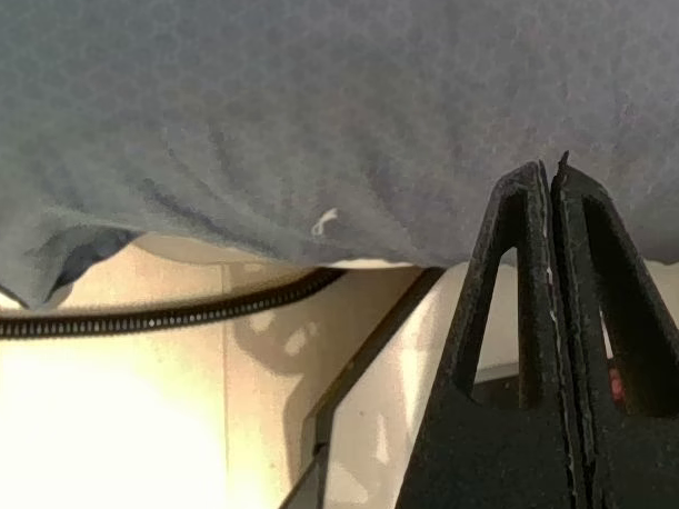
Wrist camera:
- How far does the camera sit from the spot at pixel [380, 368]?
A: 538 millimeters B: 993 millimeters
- A
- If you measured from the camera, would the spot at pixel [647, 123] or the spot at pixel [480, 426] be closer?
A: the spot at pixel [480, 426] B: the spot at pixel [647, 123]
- A
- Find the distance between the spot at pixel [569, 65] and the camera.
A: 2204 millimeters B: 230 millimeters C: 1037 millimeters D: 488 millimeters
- B
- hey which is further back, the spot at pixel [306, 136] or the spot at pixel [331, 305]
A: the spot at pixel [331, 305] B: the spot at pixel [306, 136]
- A
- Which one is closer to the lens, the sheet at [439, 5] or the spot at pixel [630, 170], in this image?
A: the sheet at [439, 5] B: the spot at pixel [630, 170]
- A
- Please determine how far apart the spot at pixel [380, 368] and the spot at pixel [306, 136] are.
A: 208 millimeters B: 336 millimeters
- B
